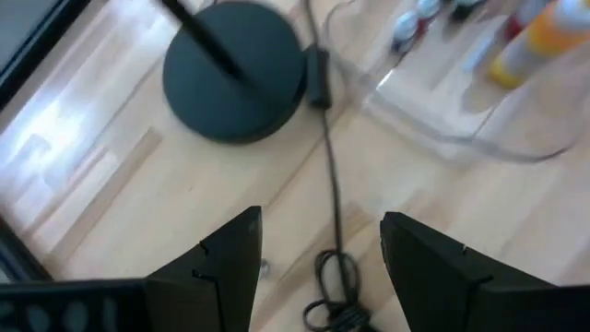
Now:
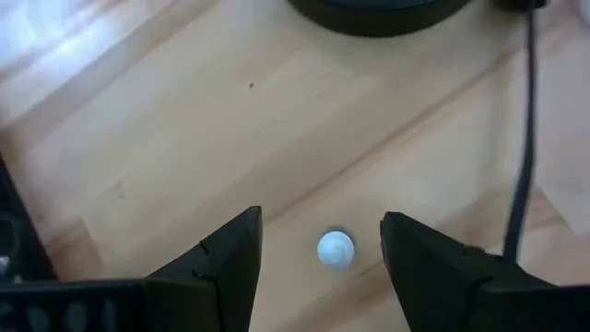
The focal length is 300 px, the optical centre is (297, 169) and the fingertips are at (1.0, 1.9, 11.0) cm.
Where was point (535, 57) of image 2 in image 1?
[330, 141]
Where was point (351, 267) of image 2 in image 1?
[271, 280]
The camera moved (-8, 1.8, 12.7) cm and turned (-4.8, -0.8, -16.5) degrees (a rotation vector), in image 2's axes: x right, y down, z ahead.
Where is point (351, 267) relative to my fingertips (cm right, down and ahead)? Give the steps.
Match in image 1: (271, 280)
Lens distortion: small
With the camera's turn undone = (271, 280) rotated by (4.8, 0.8, 16.5) degrees = (250, 241)
Parallax in x = 250 − 351 = -101 px
Pixels from centre = 250 − 297 = -47 px
Depth = (focal length × move right − pixels from centre × move ahead) / parallax = (300 × (-8) − (-47) × 12.7) / (-101) = (-2400 − (-596.9)) / (-101) = -1803.1 / (-101) = 17.9 cm
Right of the camera = (x − centre x) × depth / focal length = (351 − 297) × 17.9 / 300 = 3.2 cm
Down from the camera = (y − centre y) × depth / focal length = (267 − 169) × 17.9 / 300 = 5.8 cm
From the fingertips = (right, down, depth) − fingertips = (3.2, 5.8, 17.9) − (1.0, 1.9, 11.0) = (2.2, 3.9, 6.9) cm
Is that point where the fingertips would close? no
